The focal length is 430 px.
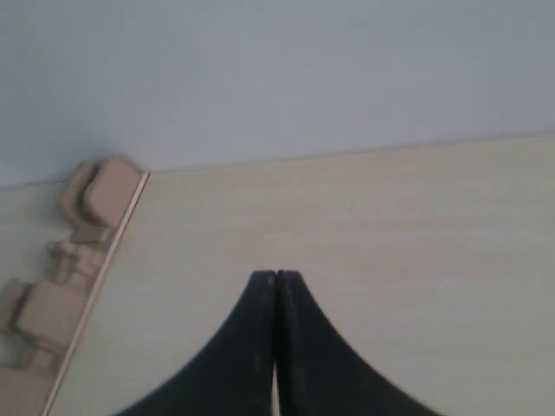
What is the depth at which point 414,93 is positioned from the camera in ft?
1.285

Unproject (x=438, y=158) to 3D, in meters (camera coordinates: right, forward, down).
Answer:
(0.161, 0.426, -0.030)

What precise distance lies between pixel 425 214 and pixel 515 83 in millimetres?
134

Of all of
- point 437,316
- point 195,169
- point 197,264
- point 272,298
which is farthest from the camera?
point 195,169

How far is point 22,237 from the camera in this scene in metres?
0.564

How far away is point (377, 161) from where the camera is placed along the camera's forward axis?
1.473ft

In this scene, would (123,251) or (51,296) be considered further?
(123,251)

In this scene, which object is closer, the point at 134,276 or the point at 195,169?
the point at 134,276

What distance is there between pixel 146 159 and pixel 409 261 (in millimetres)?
346

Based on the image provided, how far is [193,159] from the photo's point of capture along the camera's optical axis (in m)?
0.530

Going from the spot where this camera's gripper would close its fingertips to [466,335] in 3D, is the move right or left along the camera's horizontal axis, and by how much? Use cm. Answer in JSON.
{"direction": "right", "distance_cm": 13.8}

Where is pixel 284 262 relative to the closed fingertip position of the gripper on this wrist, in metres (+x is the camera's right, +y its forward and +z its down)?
(0.007, 0.288, 0.039)

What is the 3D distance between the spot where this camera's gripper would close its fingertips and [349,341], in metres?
0.246

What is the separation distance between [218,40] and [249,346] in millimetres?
334

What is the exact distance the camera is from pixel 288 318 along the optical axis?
90mm

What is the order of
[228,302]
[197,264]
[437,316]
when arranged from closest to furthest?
[437,316] → [228,302] → [197,264]

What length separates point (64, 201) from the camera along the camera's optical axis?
0.505 metres

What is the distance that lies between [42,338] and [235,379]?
1.368 feet

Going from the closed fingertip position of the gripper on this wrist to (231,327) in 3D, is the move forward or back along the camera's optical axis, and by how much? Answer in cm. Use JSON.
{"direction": "back", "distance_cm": 3.4}

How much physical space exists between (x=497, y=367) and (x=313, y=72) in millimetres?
273

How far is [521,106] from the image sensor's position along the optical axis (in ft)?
1.272

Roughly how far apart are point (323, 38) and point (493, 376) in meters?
0.282

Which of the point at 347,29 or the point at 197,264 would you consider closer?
the point at 347,29

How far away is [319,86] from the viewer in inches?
15.73

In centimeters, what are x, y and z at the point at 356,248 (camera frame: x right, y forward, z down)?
(7.4, 39.2, 5.5)

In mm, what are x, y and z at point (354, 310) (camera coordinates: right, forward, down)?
(65, 355, 102)

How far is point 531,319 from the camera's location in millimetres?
309
